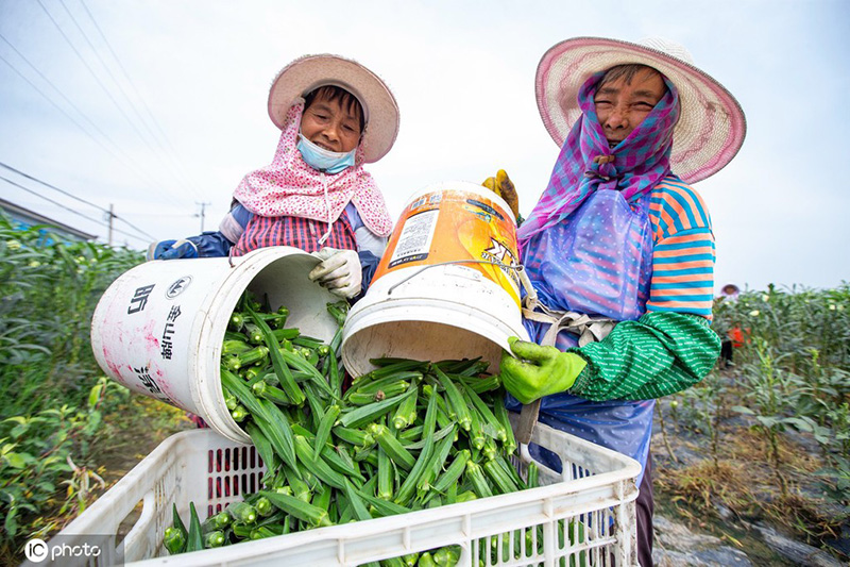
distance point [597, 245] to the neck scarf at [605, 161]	0.156 metres.
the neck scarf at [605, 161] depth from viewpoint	0.851 metres.
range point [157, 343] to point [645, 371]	0.651 metres.
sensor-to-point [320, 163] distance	1.102 metres.
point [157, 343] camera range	0.705 metres.
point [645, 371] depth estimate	0.688 metres.
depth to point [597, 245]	0.791 metres.
